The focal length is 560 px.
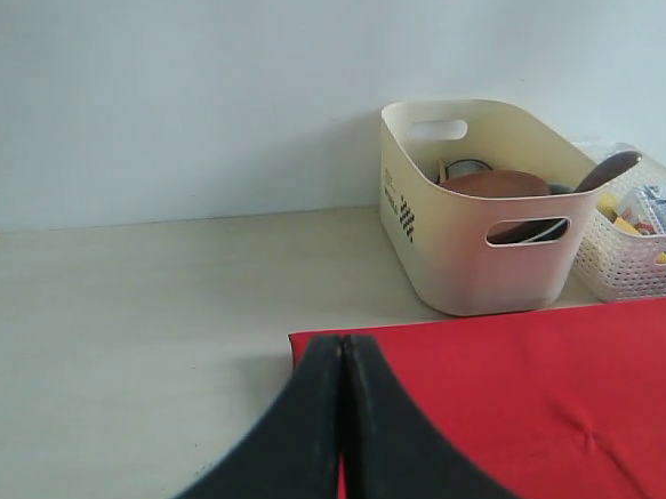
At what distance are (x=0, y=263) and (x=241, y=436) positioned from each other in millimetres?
356

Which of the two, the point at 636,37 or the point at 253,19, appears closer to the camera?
the point at 253,19

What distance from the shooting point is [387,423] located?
8.3 centimetres

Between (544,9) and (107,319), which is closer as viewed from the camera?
(107,319)

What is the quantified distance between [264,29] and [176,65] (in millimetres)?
97

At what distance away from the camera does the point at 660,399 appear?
18.56 inches

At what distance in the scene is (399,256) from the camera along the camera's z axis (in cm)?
61.6

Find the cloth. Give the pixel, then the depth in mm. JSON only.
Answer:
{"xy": [547, 399], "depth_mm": 465}

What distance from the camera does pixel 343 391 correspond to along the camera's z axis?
96 millimetres

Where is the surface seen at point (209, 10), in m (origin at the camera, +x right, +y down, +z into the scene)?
(-0.121, -0.234, 0.547)

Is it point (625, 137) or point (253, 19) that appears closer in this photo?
point (253, 19)

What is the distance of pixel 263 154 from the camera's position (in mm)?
653

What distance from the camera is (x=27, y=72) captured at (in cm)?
55.2

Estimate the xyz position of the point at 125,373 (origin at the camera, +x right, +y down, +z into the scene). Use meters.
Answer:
(-0.176, 0.105, 0.487)

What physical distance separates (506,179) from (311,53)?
247 mm

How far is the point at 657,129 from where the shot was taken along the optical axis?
2.418 ft

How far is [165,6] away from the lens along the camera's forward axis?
53.7 cm

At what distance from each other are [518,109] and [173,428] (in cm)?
49.6
